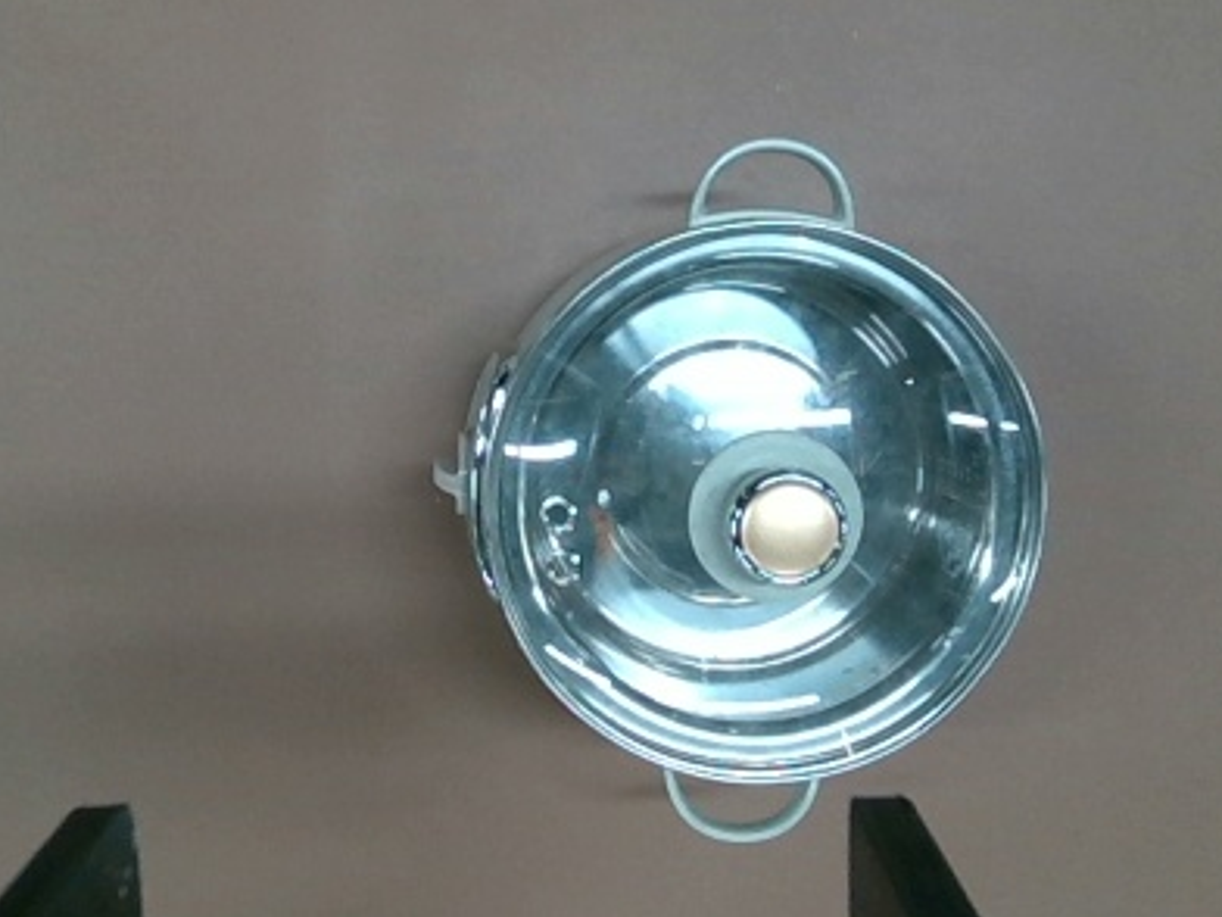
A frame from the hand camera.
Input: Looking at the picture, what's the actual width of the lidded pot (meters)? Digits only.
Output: 0.245
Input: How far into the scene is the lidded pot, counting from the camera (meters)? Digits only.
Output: 0.466
